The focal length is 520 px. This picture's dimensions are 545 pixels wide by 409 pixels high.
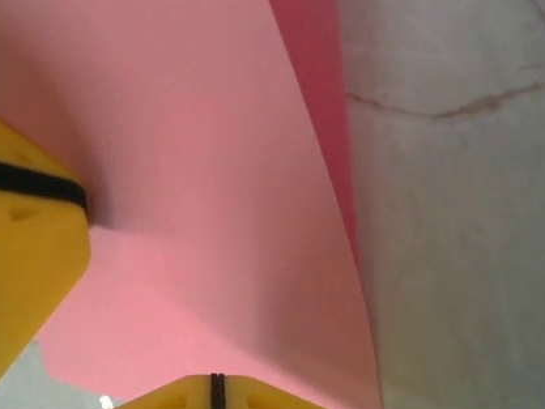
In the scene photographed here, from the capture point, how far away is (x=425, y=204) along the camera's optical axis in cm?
7.7

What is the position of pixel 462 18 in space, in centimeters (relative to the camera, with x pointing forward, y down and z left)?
(6.7, -2.3, -2.3)

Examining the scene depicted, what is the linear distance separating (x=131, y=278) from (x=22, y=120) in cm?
4.4

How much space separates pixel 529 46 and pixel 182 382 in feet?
0.227

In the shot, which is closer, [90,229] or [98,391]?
[90,229]

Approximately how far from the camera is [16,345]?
0.290ft

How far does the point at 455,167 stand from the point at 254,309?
46 millimetres

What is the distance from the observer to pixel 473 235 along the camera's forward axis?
75mm

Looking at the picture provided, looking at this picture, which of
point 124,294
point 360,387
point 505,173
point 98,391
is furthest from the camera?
point 98,391

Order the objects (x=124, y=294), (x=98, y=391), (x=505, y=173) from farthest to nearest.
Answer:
(x=98, y=391), (x=124, y=294), (x=505, y=173)

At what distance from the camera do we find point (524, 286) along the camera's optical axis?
0.245 feet

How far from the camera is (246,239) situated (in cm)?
9.4

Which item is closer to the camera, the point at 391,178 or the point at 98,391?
the point at 391,178

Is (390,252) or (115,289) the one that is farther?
(115,289)

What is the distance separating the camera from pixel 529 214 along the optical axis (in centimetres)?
7.1

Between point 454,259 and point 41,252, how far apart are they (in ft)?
0.224

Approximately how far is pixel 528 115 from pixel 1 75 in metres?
0.103

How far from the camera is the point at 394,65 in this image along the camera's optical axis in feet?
0.237

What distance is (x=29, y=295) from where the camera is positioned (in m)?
0.088

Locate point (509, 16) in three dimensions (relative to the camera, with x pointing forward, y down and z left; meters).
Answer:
(0.065, -0.022, -0.028)

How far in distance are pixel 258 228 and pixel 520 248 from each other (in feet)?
0.133

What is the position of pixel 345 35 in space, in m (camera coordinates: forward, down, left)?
(0.074, -0.024, -0.010)

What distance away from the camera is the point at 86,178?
0.353 feet
